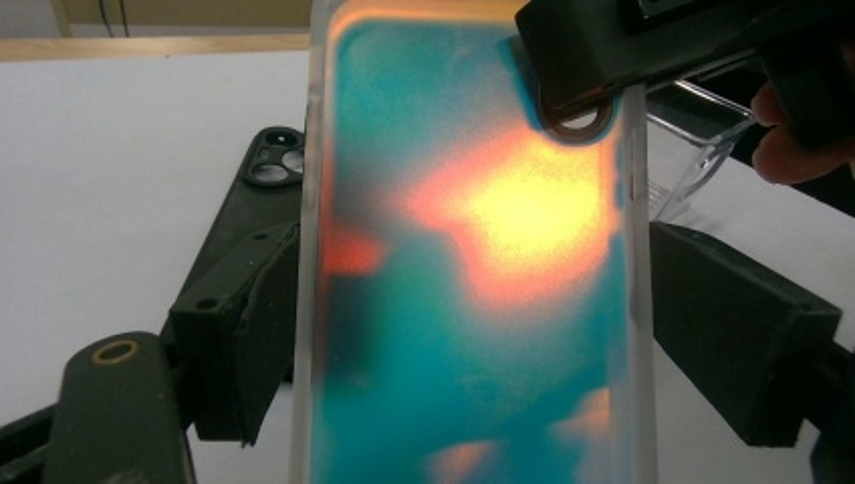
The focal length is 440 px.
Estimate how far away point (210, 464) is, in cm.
13.3
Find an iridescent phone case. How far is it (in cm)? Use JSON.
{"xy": [472, 345], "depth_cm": 8.3}
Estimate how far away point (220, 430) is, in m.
0.070
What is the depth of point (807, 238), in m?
0.315
